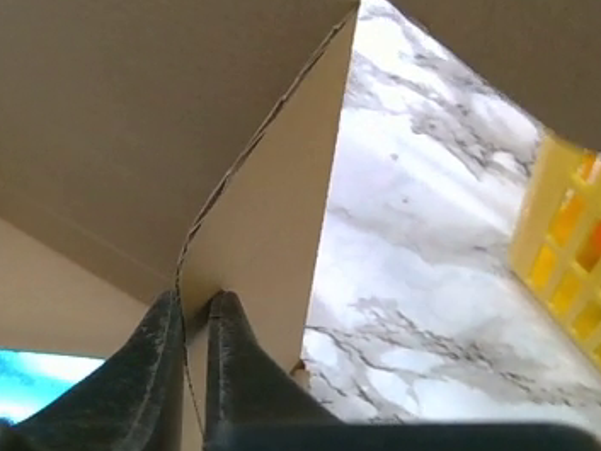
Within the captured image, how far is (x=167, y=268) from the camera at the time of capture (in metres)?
0.285

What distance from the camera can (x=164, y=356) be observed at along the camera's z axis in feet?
0.337

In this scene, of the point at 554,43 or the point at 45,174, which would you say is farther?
the point at 45,174

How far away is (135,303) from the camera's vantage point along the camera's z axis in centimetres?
34.5

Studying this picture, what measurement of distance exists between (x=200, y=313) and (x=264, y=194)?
29 mm

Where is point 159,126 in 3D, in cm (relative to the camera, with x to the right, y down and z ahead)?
(-4.2, -2.9, 19.4)

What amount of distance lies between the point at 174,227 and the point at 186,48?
0.324ft

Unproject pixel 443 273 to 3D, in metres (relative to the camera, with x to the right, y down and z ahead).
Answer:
(0.073, 0.024, 0.354)

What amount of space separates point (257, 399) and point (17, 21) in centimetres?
15.0

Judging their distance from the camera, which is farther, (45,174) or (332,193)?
(332,193)

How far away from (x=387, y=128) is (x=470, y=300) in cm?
10.9

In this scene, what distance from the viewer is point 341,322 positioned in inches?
13.52

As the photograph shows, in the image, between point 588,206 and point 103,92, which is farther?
point 588,206

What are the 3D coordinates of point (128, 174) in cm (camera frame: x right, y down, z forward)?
(-6.1, -1.8, 23.1)

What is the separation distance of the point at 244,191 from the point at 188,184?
85 millimetres

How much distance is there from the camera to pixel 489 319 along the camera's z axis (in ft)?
1.125

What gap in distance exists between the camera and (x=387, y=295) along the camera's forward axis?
349 millimetres

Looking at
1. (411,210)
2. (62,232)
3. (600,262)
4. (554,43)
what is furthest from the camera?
(411,210)

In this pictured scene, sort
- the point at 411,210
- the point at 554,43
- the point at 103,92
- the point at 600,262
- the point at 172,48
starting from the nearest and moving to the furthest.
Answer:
the point at 554,43, the point at 172,48, the point at 103,92, the point at 600,262, the point at 411,210

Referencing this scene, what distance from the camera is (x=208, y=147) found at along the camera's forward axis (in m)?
0.189

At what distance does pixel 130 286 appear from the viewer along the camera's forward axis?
334 millimetres

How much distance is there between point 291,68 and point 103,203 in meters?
0.143

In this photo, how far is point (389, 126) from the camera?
0.391m
